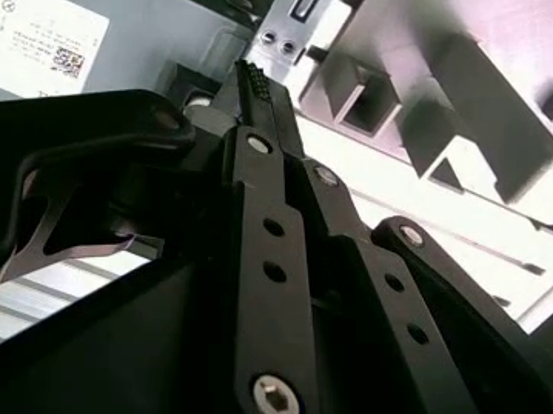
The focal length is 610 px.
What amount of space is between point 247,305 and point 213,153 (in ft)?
0.171

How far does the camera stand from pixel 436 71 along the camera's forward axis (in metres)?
0.385

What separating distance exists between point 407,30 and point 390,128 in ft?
0.229

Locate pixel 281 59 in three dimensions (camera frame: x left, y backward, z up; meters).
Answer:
(-0.001, -0.198, 0.048)

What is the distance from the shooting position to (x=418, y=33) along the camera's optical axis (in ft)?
1.222

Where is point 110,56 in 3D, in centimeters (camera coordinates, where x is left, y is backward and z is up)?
(5.8, -20.7, 5.3)

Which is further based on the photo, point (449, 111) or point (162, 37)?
point (449, 111)

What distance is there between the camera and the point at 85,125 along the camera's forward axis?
0.103 m

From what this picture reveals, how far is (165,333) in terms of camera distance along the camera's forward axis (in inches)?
3.08

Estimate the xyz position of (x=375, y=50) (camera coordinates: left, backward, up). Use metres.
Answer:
(-0.060, -0.377, 0.097)

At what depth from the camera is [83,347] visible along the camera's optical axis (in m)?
0.070

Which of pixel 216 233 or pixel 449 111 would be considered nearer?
pixel 216 233

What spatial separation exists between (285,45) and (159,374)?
143 mm

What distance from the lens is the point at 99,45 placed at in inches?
8.03

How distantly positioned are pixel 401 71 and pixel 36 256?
0.319 metres

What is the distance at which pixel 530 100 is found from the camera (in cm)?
40.7

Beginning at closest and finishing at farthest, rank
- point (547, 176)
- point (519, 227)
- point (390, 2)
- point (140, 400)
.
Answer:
point (140, 400), point (547, 176), point (390, 2), point (519, 227)

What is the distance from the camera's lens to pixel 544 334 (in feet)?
6.118

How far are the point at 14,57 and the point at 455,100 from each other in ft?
0.811

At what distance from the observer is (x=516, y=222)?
48.0 cm

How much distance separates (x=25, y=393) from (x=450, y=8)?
1.168 feet

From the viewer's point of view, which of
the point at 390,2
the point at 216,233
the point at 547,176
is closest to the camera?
the point at 216,233

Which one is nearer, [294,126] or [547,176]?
[294,126]
